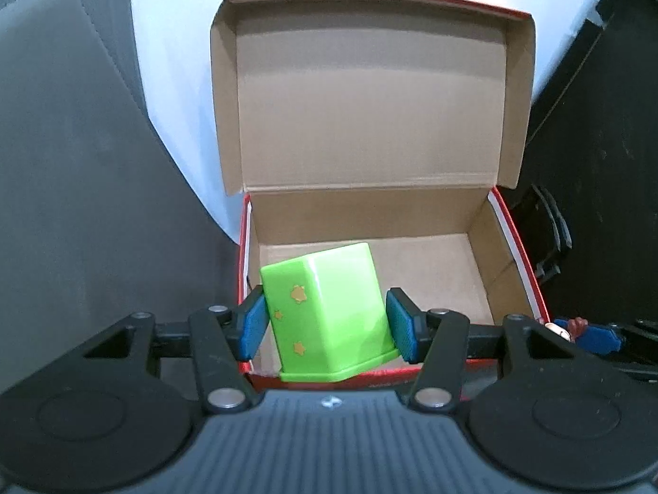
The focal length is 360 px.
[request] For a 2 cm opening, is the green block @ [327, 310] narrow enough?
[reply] No.
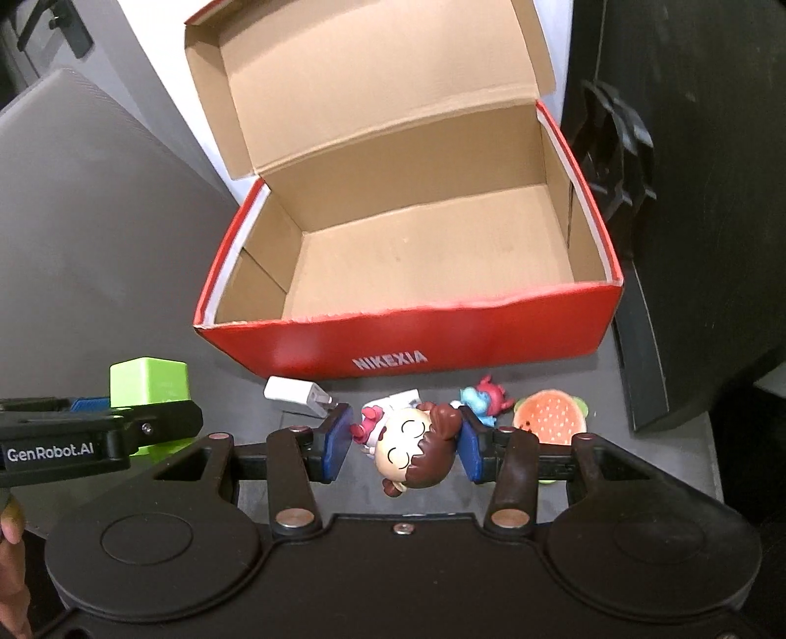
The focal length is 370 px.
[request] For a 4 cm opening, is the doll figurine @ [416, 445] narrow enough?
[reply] Yes.
